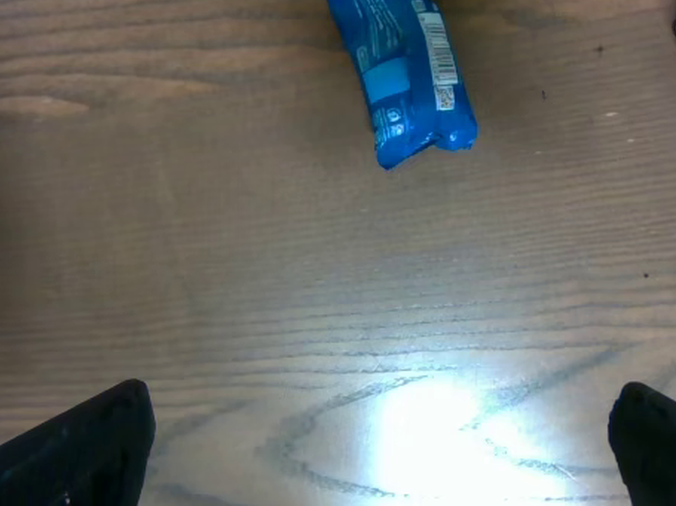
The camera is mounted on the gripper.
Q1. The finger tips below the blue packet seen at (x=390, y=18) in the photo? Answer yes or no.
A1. Yes.

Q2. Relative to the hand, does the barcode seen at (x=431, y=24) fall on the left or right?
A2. Easy: right.

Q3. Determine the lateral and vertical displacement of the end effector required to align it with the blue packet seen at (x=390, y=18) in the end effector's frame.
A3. It's 6 mm to the right and 66 mm up in the gripper's frame.

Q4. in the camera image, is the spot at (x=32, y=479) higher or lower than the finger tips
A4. The spot at (x=32, y=479) is lower in the camera image.

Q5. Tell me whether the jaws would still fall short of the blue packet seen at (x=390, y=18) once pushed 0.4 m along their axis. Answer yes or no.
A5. no

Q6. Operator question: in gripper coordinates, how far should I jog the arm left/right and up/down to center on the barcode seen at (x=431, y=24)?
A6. The alignment correction needed for the barcode seen at (x=431, y=24) in the tool frame is 26 mm to the right and 63 mm up.

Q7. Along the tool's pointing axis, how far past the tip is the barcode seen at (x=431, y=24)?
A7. Around 184 mm to go.

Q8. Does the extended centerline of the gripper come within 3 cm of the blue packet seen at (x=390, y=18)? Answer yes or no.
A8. no

